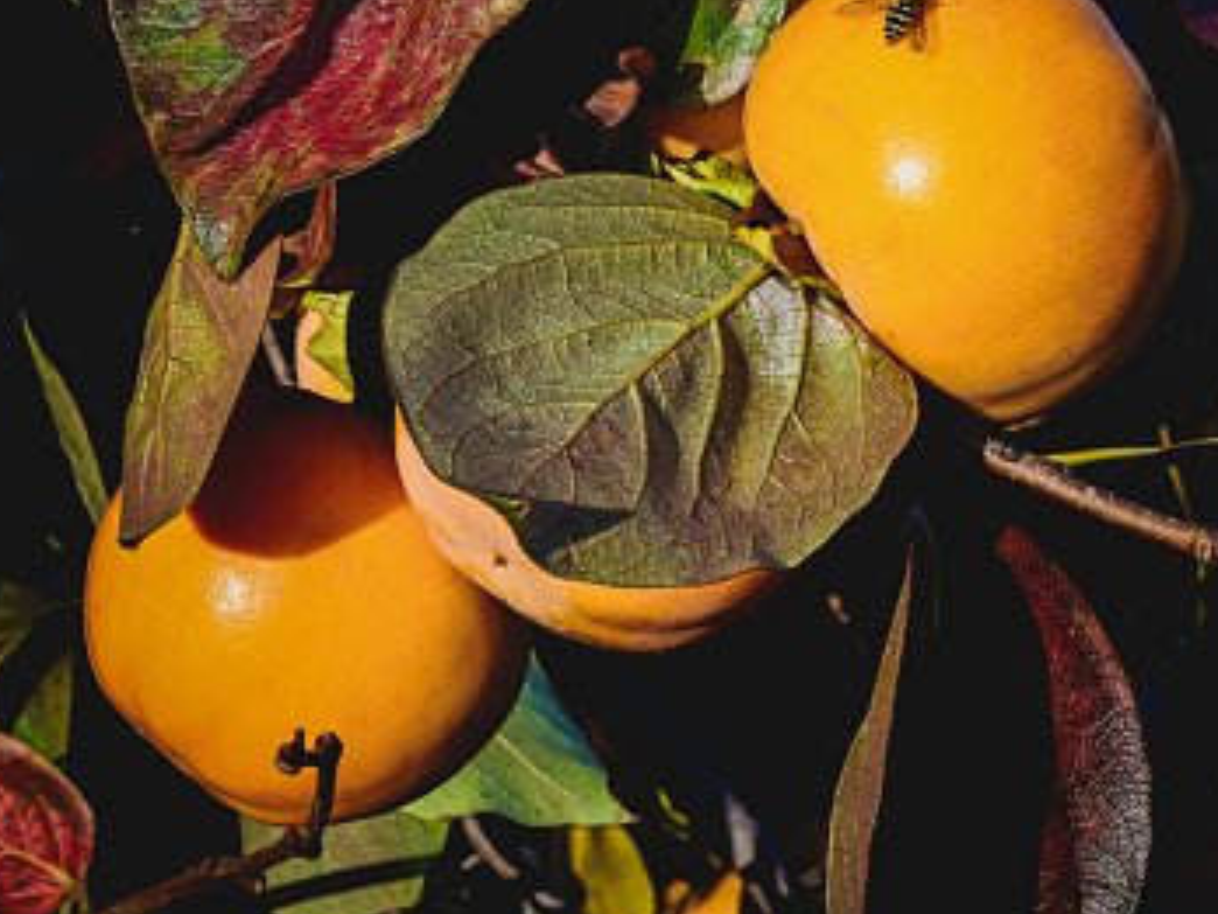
**depth from camera for the persimmon at pixel <974, 173>
Give it in cm. Number only.**
29.7

**Can you estimate how far the persimmon at pixel <974, 173> is from the spot at pixel <607, 537> (cm)? Number only.**
7.2

**What's the camera's distance to the sunlit leaf at pixel <635, 379> (cm)? Number only.**
30.5

**Quick one: depth of the spot at pixel <869, 362> (cm)? Number only.**
31.6

**Depth reading at the spot at pixel <841, 337> (cm)? Number only.**
31.7

**Give an estimate of the distance between the spot at pixel <841, 337> and the sunlit leaf at pixel <635, 379>. Give it in cm. Number only.**
3.3

**How much distance lies between the spot at pixel <869, 362> and the spot at pixel <274, 19>, point to point (cm)? Number only.**
9.9

**depth of the spot at pixel <607, 537>
Give it in cm. Number only.**
29.2

